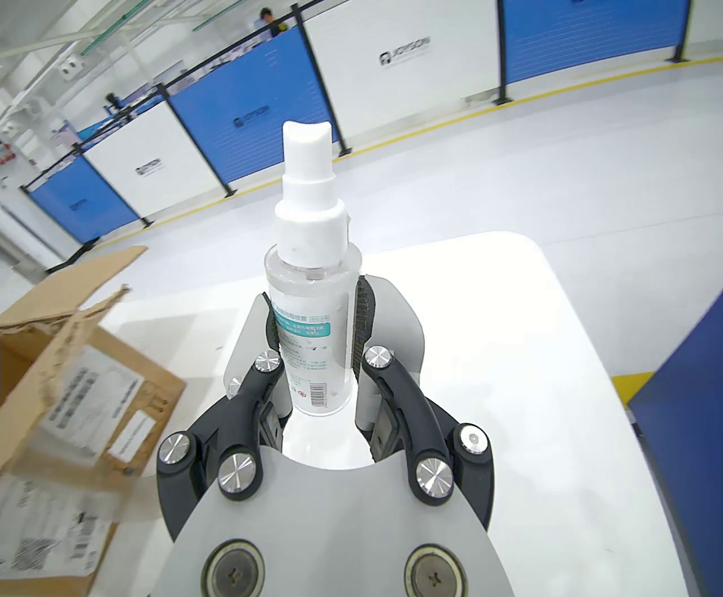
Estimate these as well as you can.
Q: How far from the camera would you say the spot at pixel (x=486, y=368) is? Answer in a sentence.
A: It's 0.26 metres away.
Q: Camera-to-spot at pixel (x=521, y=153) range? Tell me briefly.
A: 1.64 metres, roughly.
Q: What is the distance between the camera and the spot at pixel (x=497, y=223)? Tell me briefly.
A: Roughly 1.30 metres.
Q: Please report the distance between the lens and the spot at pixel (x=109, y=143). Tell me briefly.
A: Roughly 2.81 metres from the viewpoint.
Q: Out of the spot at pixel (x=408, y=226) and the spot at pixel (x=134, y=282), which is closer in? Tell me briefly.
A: The spot at pixel (x=408, y=226), by the look of it.
